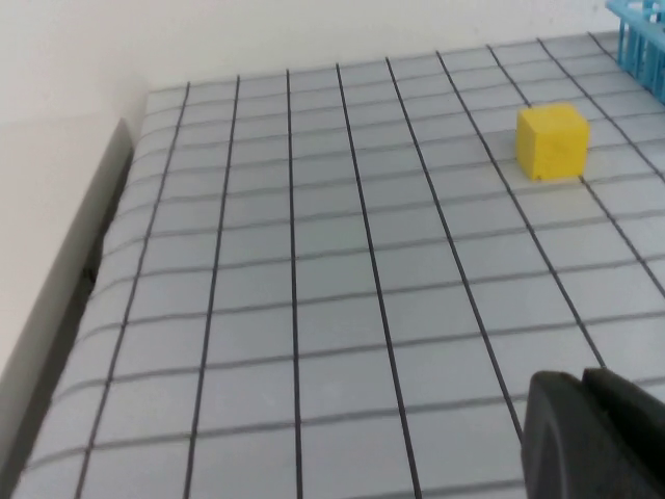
is the cube seen at (551, 141) closer than 20 in to the camera
Return a boolean.
Answer: True
Along the viewing direction, how far away is the point at (638, 274) (inches)?
Answer: Roughly 14.4 in
Of the point at (617, 287) and the point at (538, 98), which is a longer way from the camera?
Answer: The point at (538, 98)
Is the camera more than 8 in away from the point at (109, 356)? Return a boolean.
Answer: True
In this image, which is closer: the point at (209, 229) or the point at (127, 396)?
Answer: The point at (127, 396)
Tell me the distance between the cube seen at (551, 141) and the point at (209, 229). Report lengths in inches.
Answer: Roughly 9.6 in
How far is the point at (473, 441) from where the picture was taken (inches)?
Answer: Roughly 11.4 in
